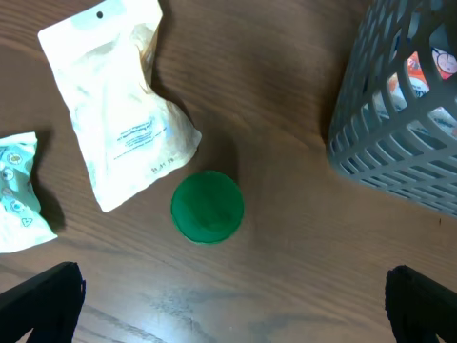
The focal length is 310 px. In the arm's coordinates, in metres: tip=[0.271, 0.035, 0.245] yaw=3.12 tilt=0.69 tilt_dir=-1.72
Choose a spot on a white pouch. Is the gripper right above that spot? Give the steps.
White pouch: pixel (8, 227)
Going straight down, the gripper lands at: (209, 254)
Error right in the image ≈ -0.195 m
Error up in the image ≈ 0.024 m
Image right, in the arm's axes = (cos(yaw), sin(yaw)) = (cos(3.12), sin(3.12)) = (-1.000, 0.022)
Image up, in the arm's axes = (-sin(yaw), cos(yaw)) = (-0.022, -1.000)
Move = error right × image right + error up × image up = -0.195 × (-1.000, 0.022) + 0.024 × (-0.022, -1.000) = (0.194, -0.028) m
New position = tip + move = (0.271, 0.035) + (0.194, -0.028) = (0.465, 0.007) m
Distance to move = √(0.194² + (-0.028)²) = 0.196 m
Lined up (within 0.02 m)? 0.196 ≥ 0.02, so no
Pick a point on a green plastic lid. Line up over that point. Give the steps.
Green plastic lid: pixel (207, 199)
Going straight down, the gripper lands at: (209, 254)
Error right in the image ≈ -0.005 m
Error up in the image ≈ 0.049 m
Image right, in the arm's axes = (cos(yaw), sin(yaw)) = (cos(3.12), sin(3.12)) = (-1.000, 0.022)
Image up, in the arm's axes = (-sin(yaw), cos(yaw)) = (-0.022, -1.000)
Move = error right × image right + error up × image up = -0.005 × (-1.000, 0.022) + 0.049 × (-0.022, -1.000) = (0.004, -0.049) m
New position = tip + move = (0.271, 0.035) + (0.004, -0.049) = (0.275, -0.014) m
Distance to move = √(0.004² + (-0.049)²) = 0.049 m
Lined up before the move (within 0.02 m)? 0.049 ≥ 0.02, so no
